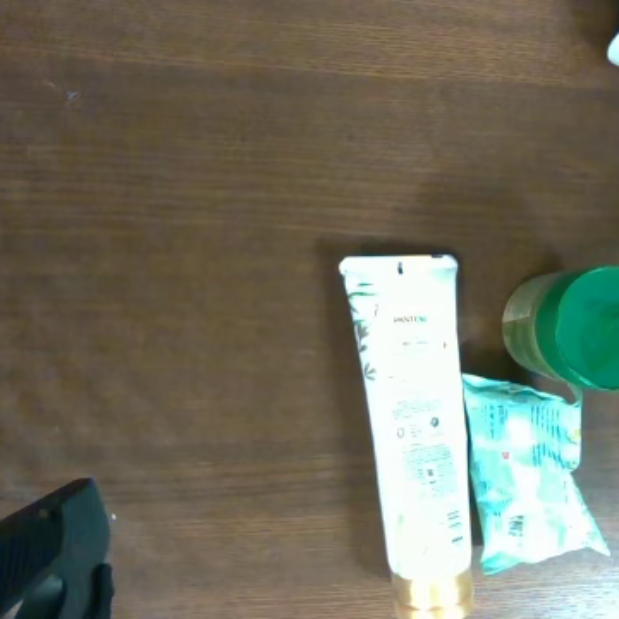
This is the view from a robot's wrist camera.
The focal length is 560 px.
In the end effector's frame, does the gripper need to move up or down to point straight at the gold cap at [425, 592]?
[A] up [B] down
[B]
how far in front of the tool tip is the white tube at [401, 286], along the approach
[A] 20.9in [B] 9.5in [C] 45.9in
[B]
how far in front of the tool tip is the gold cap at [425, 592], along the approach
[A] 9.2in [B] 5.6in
[B]
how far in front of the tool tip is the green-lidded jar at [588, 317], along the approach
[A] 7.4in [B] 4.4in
[A]
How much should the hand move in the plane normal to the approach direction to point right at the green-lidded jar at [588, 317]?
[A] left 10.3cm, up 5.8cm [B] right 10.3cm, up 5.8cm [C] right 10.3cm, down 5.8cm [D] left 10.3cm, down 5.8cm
[C]
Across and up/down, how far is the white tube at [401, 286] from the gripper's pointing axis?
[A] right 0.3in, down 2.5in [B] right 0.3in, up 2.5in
[A]
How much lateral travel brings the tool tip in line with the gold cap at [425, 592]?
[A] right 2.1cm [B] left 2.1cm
[A]
